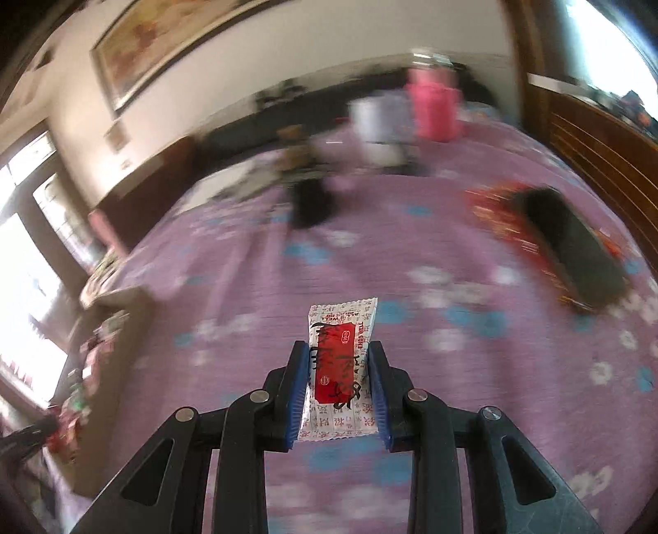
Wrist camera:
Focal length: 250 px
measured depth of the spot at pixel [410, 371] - 6.0 inches
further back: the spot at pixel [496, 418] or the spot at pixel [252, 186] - the spot at pixel [252, 186]
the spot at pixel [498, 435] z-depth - 2.1 inches
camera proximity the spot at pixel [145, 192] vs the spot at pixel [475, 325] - the spot at pixel [475, 325]
